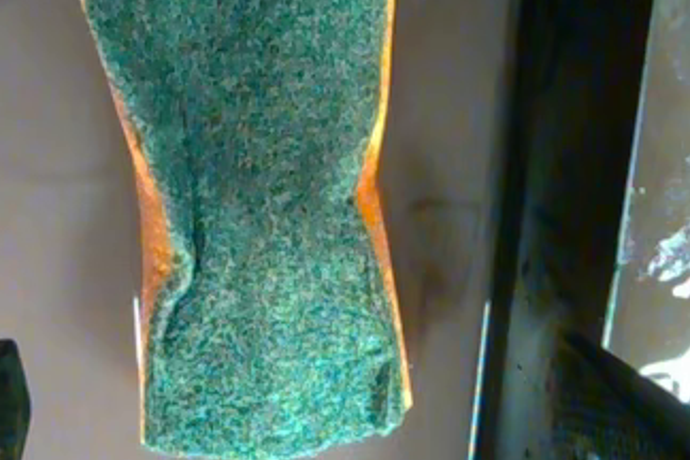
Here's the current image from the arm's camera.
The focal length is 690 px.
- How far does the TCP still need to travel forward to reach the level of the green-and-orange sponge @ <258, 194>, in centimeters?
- That'd be 3 centimeters.
